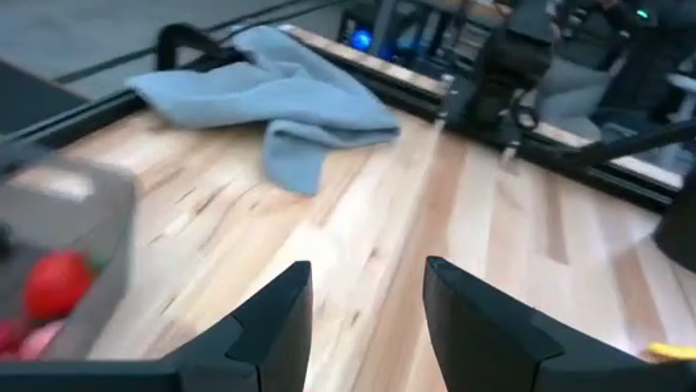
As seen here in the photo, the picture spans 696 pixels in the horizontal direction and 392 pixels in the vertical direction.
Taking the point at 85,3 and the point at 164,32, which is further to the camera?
the point at 85,3

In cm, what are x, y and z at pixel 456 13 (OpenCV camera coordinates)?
(44.5, -74.9, 177.8)

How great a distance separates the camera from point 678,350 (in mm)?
386

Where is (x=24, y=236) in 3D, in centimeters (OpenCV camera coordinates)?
(-23.0, 2.9, 28.7)

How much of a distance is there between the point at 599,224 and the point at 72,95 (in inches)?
86.64

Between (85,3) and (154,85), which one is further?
(85,3)

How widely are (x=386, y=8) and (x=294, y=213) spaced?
1716mm

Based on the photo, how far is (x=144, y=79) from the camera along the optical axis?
0.468m

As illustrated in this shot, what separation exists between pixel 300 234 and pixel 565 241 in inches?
12.29

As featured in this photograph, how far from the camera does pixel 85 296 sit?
0.214 metres

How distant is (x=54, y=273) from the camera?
0.802 ft

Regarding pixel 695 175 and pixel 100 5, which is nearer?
pixel 695 175

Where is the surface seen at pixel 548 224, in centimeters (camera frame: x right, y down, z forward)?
(23.8, 3.5, 51.6)

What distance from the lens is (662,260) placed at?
1.714ft

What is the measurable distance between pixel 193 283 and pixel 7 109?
2.009 m

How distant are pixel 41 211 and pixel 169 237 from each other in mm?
90

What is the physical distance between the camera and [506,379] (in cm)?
6.7

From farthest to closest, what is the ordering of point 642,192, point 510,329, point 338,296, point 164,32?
point 642,192
point 164,32
point 338,296
point 510,329

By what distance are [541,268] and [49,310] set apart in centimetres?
42.7

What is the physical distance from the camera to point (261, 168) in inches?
17.48

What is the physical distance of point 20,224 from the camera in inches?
11.14

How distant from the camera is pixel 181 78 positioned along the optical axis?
19.42 inches

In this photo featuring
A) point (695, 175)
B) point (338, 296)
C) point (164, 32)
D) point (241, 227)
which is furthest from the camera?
point (164, 32)
